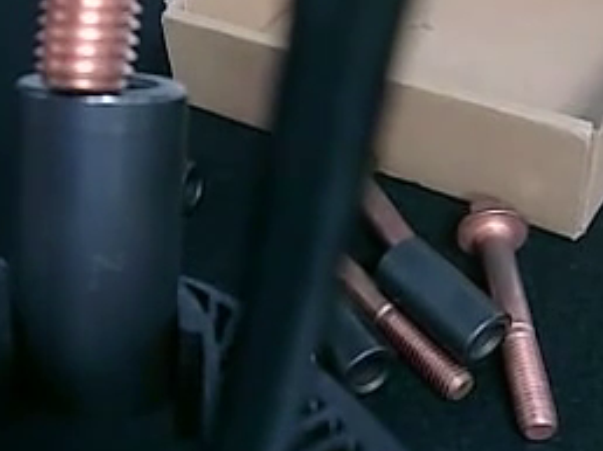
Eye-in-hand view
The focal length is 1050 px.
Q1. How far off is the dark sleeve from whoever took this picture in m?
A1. approx. 0.116m

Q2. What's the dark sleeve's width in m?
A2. approx. 0.019m

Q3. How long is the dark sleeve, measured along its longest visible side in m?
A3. approx. 0.035m

